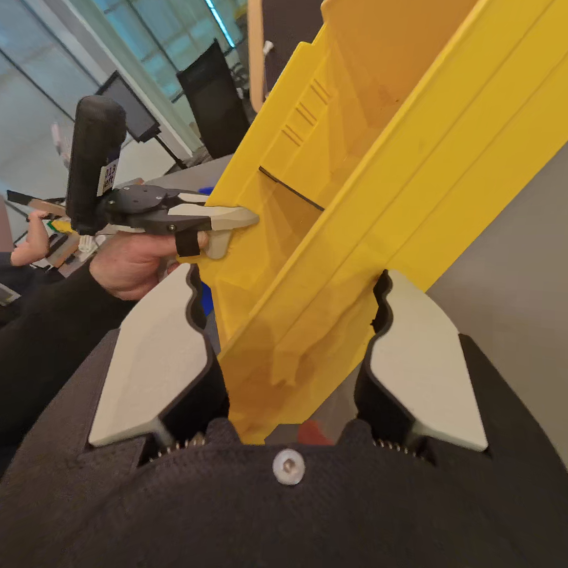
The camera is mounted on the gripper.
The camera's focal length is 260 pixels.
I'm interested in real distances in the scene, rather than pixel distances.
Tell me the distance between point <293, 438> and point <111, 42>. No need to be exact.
6.0 m
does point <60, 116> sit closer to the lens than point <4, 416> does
No
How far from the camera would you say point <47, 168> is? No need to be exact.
4.0 m
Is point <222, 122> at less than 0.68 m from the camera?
No
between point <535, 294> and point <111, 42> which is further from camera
Point <111, 42>
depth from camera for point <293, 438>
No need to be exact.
0.3 m
